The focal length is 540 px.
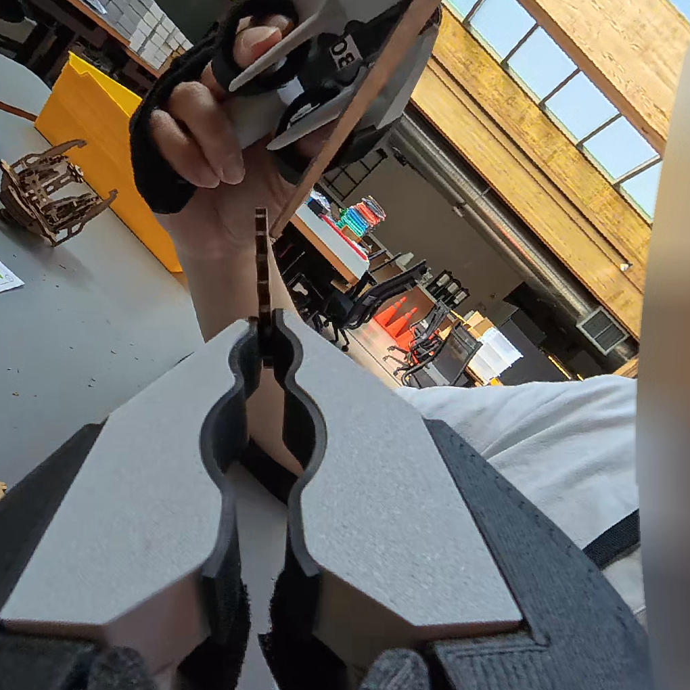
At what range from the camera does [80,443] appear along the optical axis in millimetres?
86

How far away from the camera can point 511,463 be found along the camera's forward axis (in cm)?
42.0

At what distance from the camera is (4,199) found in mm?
414

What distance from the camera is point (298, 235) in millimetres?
1928

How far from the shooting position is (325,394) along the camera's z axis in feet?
0.34

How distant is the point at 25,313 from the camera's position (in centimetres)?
36.6
